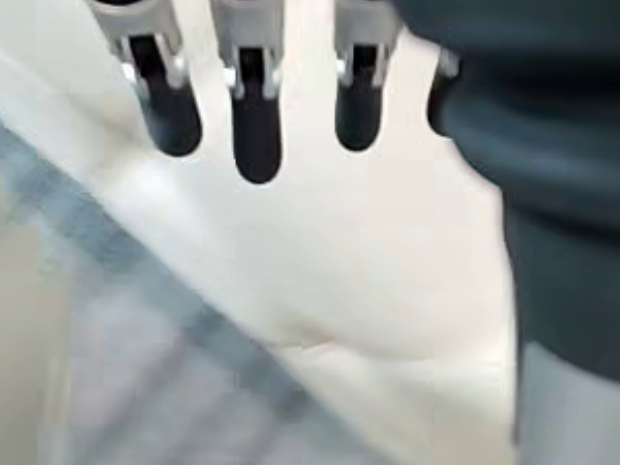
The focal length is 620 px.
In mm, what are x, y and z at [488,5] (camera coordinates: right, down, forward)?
(15, -19, 55)

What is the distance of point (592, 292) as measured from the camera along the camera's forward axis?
61 mm

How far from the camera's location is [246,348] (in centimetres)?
61.7

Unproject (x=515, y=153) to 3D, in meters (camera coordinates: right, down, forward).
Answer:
(0.020, -0.007, 0.060)

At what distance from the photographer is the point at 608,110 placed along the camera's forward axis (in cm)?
5.4

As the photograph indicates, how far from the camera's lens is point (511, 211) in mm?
66

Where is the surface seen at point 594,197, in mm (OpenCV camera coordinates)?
(25, -3, 56)

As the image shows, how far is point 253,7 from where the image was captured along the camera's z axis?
13.4 cm

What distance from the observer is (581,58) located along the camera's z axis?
0.170 ft

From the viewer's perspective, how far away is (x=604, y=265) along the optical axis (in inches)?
2.33

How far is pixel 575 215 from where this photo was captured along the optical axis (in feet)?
0.192

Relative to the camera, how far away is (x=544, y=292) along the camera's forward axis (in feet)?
0.216
